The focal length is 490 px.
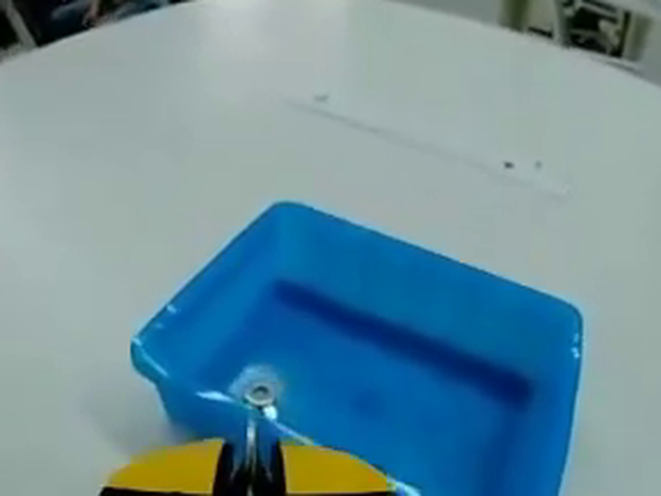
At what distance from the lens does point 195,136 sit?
40.7cm

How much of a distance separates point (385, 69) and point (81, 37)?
481mm

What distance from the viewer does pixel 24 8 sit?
65.82 inches

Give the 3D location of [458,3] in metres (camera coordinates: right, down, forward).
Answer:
(0.732, -1.274, 2.283)

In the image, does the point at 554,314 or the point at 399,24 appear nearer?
the point at 554,314

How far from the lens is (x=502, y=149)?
437 millimetres

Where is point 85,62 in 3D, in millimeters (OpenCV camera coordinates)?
(-322, -247, 549)

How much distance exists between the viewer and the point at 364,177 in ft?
1.239

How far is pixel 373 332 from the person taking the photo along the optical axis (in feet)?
0.839

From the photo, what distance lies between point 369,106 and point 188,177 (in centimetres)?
21.6

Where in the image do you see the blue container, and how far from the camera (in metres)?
(403, 334), 0.253 metres

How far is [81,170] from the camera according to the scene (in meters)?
0.352

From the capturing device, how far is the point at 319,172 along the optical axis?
0.377 meters

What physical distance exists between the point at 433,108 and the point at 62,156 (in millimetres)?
374

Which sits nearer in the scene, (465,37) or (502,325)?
(502,325)

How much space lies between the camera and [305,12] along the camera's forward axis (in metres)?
0.783

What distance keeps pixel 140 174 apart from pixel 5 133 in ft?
0.612

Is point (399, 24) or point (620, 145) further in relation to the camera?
point (399, 24)

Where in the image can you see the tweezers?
[257,426]
